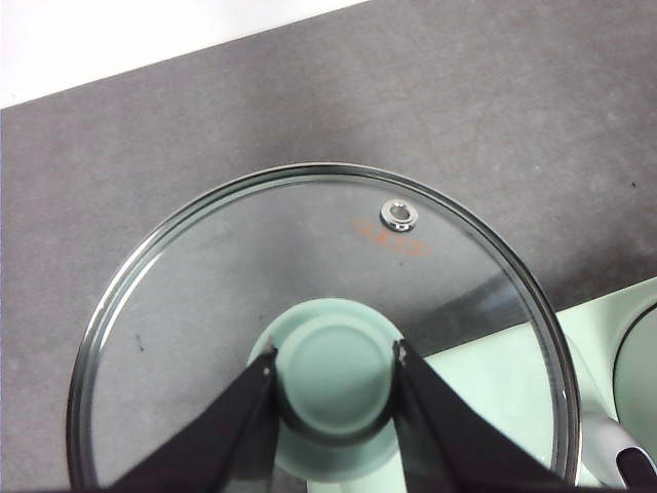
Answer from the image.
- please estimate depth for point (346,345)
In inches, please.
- 4.3 in
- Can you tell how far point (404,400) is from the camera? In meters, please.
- 0.101 m
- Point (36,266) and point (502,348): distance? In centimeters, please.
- 39.2 cm
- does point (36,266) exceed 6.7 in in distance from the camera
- Yep
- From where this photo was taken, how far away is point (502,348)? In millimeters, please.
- 246 mm
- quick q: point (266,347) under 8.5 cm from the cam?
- Nope
